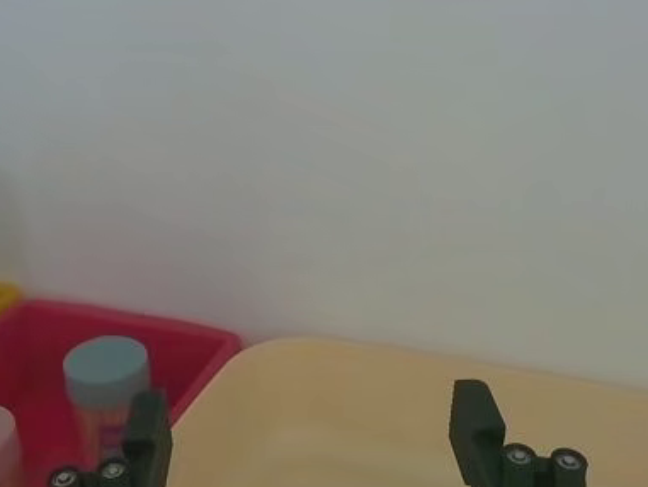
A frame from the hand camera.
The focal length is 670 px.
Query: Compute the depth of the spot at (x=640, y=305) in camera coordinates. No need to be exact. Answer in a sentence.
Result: The camera is separated from the spot at (x=640, y=305) by 38 cm.
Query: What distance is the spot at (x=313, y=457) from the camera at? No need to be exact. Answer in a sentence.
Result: Measured from the camera, the spot at (x=313, y=457) is 43 cm away.
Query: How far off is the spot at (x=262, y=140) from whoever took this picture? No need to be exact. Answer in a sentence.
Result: The distance between the camera and the spot at (x=262, y=140) comes out to 40 cm.
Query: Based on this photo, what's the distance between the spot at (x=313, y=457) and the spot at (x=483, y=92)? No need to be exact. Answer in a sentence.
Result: Going straight from the spot at (x=313, y=457) to the spot at (x=483, y=92) covers 24 cm.
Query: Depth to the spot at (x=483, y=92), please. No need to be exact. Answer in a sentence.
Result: In camera coordinates, the spot at (x=483, y=92) has a depth of 36 cm.
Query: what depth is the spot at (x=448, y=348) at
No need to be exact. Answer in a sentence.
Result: The distance between the camera and the spot at (x=448, y=348) comes out to 42 cm.
